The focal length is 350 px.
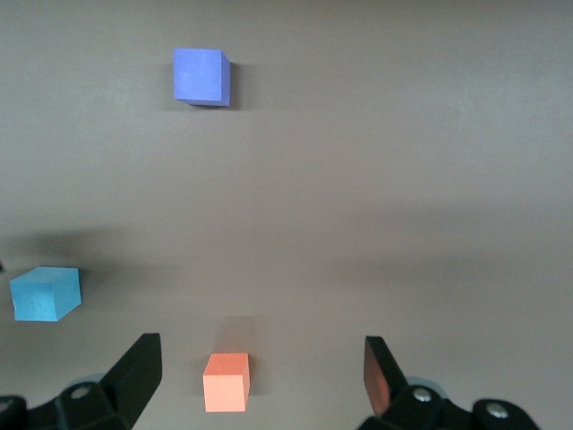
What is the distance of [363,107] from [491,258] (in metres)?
0.308

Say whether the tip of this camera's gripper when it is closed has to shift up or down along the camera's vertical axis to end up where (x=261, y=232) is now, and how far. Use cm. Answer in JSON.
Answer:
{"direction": "up", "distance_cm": 3.5}

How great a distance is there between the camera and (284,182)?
0.514 meters

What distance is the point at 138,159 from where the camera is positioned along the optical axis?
0.508 metres

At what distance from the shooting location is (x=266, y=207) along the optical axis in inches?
20.55

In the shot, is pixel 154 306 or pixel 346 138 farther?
pixel 154 306

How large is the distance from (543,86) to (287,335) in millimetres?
529

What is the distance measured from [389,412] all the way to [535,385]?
66.1cm

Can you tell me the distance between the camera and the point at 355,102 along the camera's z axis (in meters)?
0.491

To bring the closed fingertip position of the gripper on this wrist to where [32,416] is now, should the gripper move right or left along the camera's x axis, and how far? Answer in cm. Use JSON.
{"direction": "left", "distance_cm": 6.5}

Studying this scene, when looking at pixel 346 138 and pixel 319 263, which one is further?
pixel 319 263

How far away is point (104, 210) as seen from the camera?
52.4cm

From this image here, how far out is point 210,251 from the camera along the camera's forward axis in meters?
0.536

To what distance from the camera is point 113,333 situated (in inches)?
22.27

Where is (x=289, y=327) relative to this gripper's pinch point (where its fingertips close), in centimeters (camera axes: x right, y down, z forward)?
(1.2, 12.0, 39.7)

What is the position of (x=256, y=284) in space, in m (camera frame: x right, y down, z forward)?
(-0.051, 0.107, 0.547)

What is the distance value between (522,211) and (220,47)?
0.505 m

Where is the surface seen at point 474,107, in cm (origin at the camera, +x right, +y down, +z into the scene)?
(26.5, -15.6, 49.1)

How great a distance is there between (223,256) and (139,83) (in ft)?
0.912

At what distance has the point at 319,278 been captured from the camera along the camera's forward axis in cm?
54.4

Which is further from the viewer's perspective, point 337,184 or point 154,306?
point 154,306

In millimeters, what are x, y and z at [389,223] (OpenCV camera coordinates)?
(152, 11, 526)

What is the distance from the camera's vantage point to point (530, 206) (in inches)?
20.45

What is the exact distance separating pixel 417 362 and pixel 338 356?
0.132 m

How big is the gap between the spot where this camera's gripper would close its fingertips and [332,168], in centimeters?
37.7
